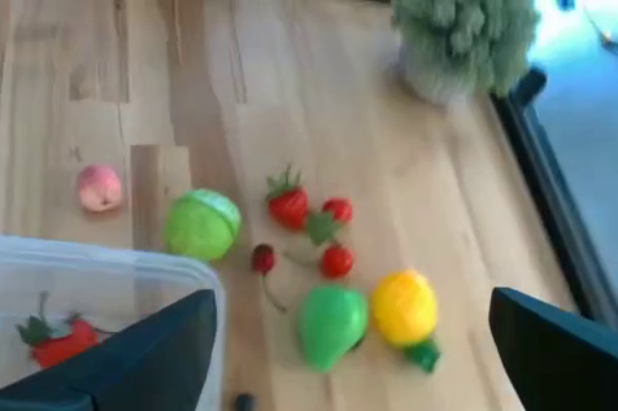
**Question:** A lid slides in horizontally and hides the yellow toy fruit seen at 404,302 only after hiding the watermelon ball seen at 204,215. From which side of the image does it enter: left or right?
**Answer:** Left

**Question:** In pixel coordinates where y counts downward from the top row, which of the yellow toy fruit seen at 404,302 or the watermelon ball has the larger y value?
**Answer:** The yellow toy fruit

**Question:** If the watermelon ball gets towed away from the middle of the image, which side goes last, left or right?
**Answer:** Right

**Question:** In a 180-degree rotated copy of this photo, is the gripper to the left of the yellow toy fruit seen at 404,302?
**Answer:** No

